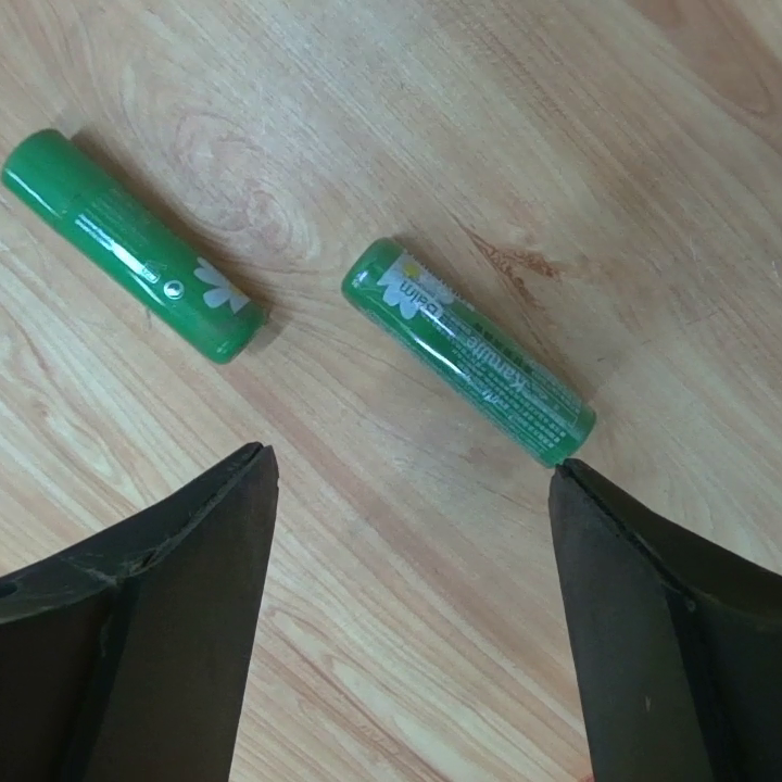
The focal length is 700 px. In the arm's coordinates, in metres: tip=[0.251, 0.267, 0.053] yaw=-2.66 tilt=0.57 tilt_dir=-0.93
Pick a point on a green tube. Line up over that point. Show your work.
Green tube: at (68, 191)
Where the gripper would land: (428, 405)
Gap right in the picture ≈ -0.084 m
Gap up in the picture ≈ 0.056 m
Picture right, in the arm's axes = (cos(yaw), sin(yaw)) = (cos(-2.66), sin(-2.66)) = (-0.886, -0.463)
Picture up, in the arm's axes = (-sin(yaw), cos(yaw)) = (0.463, -0.886)
Move = gap right · picture right + gap up · picture up = -0.084 · (-0.886, -0.463) + 0.056 · (0.463, -0.886) = (0.100, -0.011) m
Goal = tip + move = (0.251, 0.267) + (0.100, -0.011) = (0.351, 0.256) m
Length of the move = √(0.100² + (-0.011)²) = 0.101 m
Lined up already (within 0.02 m)? 0.101 ≥ 0.02, so no
